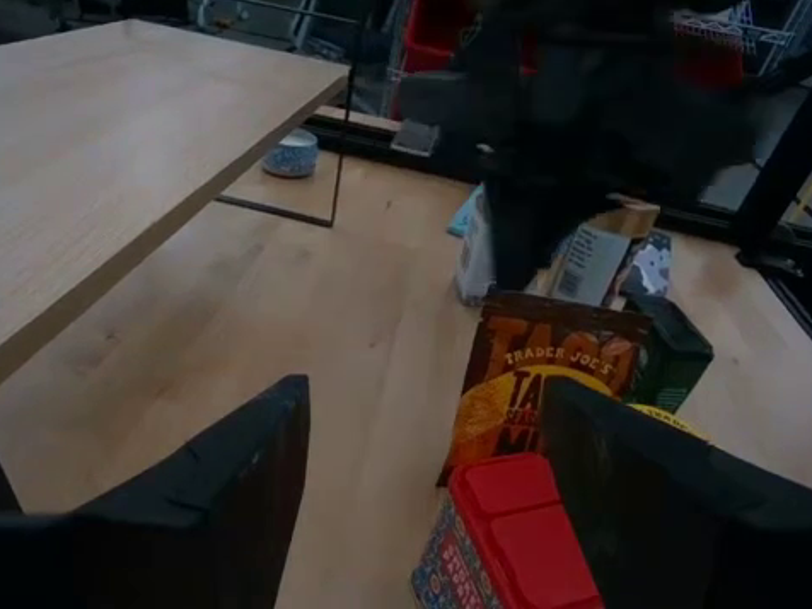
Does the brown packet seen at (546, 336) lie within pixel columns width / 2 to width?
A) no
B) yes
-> B) yes
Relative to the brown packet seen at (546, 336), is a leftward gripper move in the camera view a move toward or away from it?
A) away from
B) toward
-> A) away from
